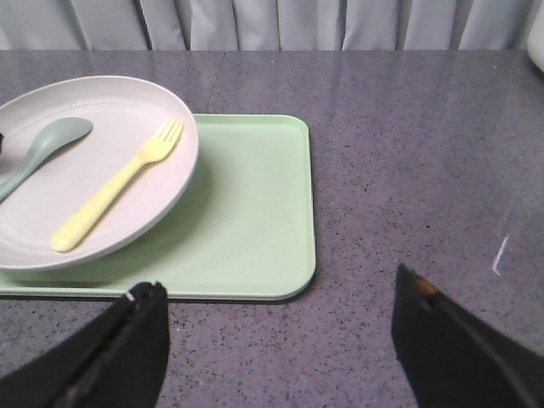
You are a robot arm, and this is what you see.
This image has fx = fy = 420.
**Tell me: which way should the gripper move sideways to line up with the plate located at (42, 204), left or right?**
left

**Left or right: which way does the plate located at (42, 204) travel to reach the tray located at (255, 204) in this shot?**
right

